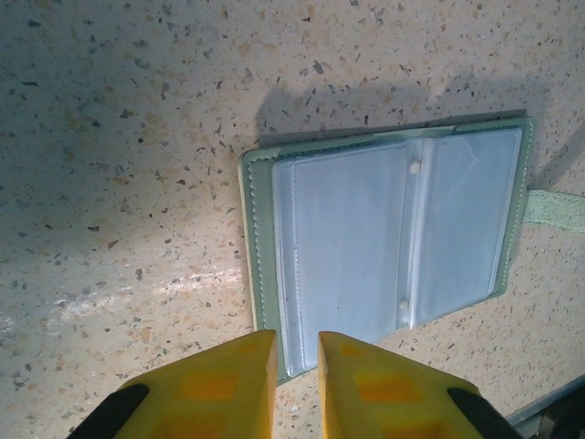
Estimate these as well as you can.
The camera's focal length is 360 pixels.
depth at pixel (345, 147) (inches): 5.4
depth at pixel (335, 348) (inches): 3.1
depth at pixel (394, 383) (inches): 2.7
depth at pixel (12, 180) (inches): 3.9
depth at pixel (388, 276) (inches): 6.5
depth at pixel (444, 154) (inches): 6.1
